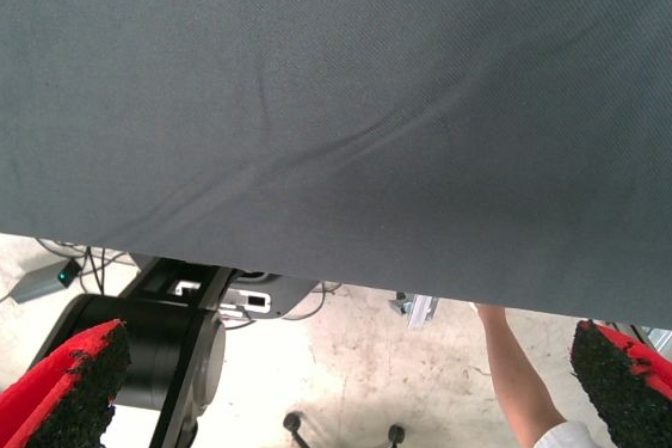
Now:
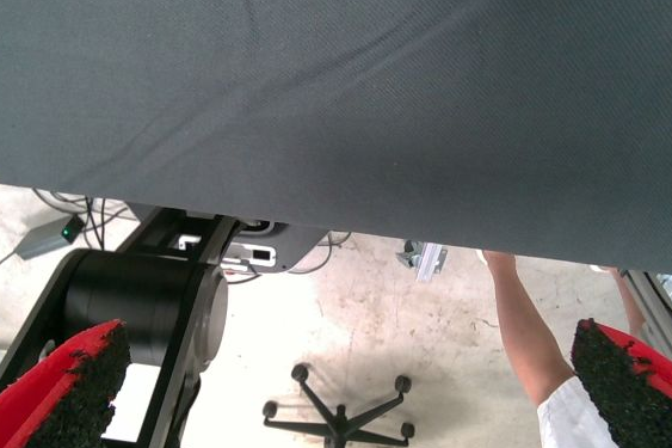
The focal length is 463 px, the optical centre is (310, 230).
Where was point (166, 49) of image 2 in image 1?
[194, 133]
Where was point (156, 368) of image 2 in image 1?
[156, 412]
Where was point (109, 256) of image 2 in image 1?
[112, 301]
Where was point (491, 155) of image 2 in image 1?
[462, 221]
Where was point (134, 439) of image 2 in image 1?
out of view
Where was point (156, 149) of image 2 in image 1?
[180, 212]
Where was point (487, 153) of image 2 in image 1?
[459, 219]
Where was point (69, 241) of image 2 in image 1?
[65, 285]
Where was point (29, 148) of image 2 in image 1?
[69, 209]
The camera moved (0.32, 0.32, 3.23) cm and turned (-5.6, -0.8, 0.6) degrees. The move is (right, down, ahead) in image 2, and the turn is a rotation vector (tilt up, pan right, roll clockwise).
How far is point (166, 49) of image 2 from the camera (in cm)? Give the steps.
In image 1: (194, 133)
Lens distortion: small
With the camera's turn undone = (194, 133) rotated by (5.6, 0.8, -0.6) degrees = (197, 86)
Disparity in y = 86 - 49 = 37 px
Pixels from centre = 86 - 230 = -144 px
Depth = (focal length * move down - pixels from centre * move ahead) / disparity = (463 * 0.32 - (-144) * 3.23) / 37 = (148.16 - (-465.12)) / 37 = 613.28 / 37 = 16.6 cm
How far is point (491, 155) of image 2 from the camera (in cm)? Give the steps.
In image 1: (462, 221)
Lens distortion: small
With the camera's turn undone = (462, 221) rotated by (5.6, 0.8, -0.6) degrees = (470, 174)
Disparity in x = 470 - 491 = -21 px
Pixels from centre = 470 - 310 = 160 px
Depth = (focal length * move right - pixels from centre * move ahead) / disparity = (463 * 0.32 - 160 * 3.23) / (-21) = (148.16 - 516.8) / (-21) = -368.64 / (-21) = 17.6 cm
